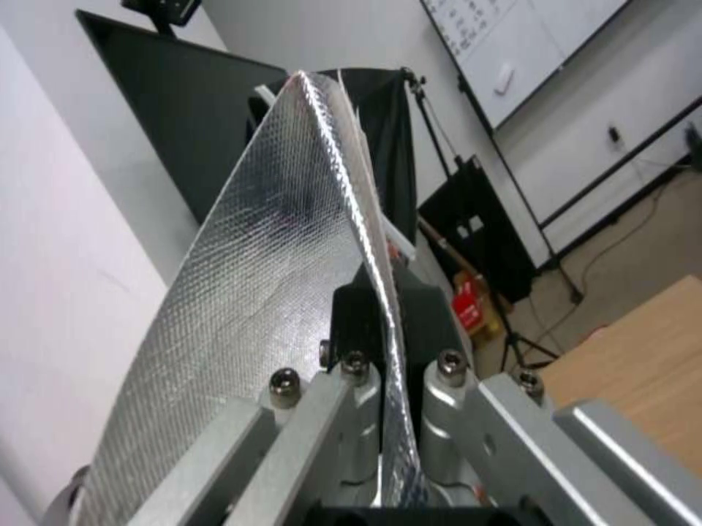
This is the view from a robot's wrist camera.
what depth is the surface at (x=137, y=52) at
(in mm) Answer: 774 millimetres
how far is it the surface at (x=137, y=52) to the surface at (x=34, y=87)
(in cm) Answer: 27.2 centimetres
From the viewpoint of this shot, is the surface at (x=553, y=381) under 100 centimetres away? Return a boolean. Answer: True
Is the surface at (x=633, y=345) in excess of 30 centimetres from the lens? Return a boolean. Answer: True
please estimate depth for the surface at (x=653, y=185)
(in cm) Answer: 228.1 centimetres
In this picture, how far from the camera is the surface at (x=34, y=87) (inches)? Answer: 32.3 inches
